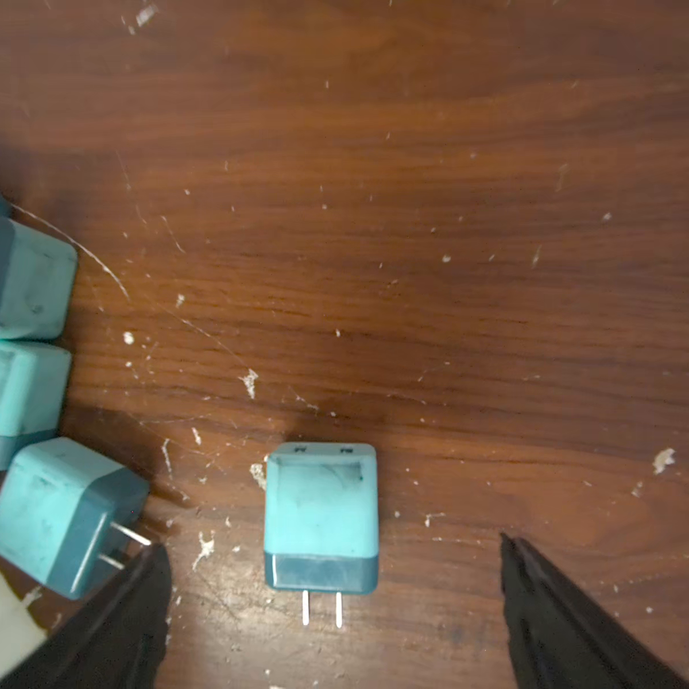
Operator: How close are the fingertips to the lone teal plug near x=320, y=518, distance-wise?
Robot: 0.036 meters
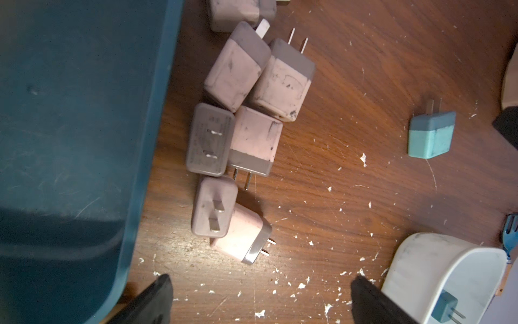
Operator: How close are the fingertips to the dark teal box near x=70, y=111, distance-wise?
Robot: 0.158 meters
